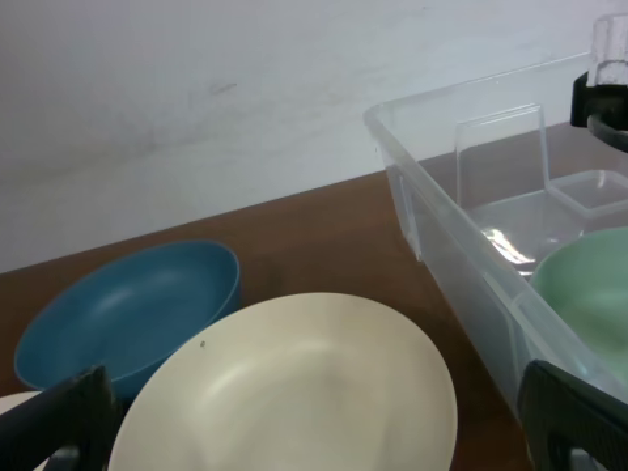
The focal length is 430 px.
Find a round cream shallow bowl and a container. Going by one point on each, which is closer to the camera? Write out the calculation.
Round cream shallow bowl: pixel (308, 387), depth ≈ 31.2 cm
Container: pixel (510, 183), depth ≈ 47.0 cm
Compare the depths: 31.2 < 47.0
Closer: round cream shallow bowl
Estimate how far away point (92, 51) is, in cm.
50.0
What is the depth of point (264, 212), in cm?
59.4
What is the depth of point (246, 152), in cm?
58.4
